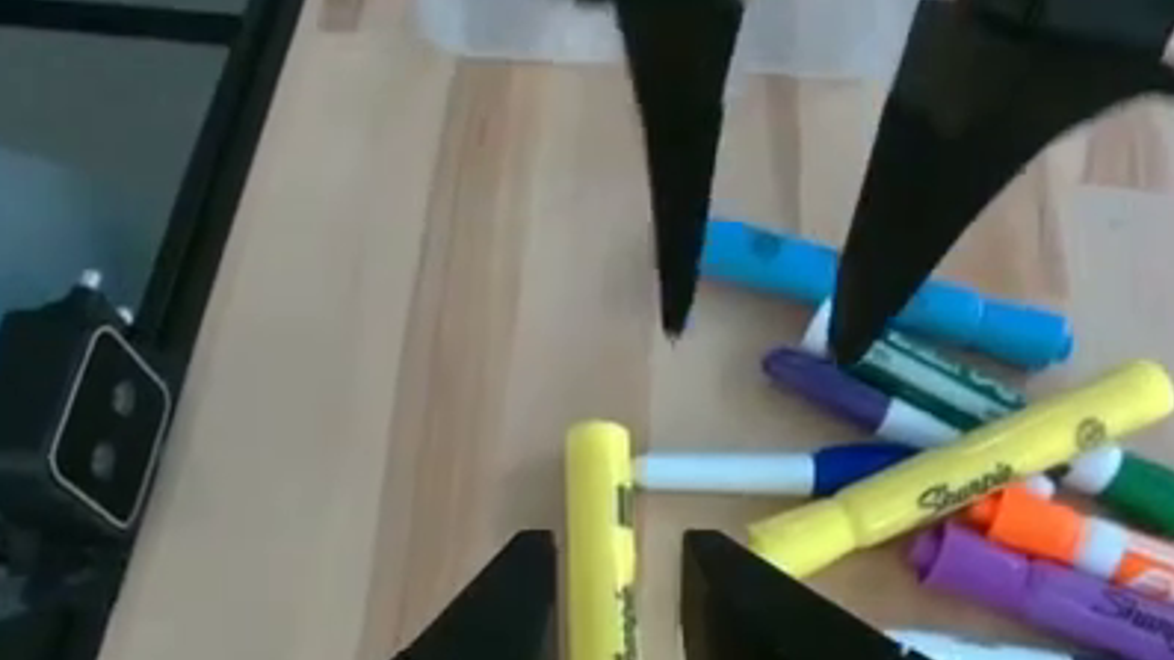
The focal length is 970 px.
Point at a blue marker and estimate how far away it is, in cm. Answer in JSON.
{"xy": [687, 472], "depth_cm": 26.8}
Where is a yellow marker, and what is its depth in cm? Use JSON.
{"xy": [1095, 412], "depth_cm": 25.1}
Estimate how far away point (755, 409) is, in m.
0.288
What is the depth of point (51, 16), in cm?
152.9
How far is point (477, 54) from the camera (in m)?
0.350
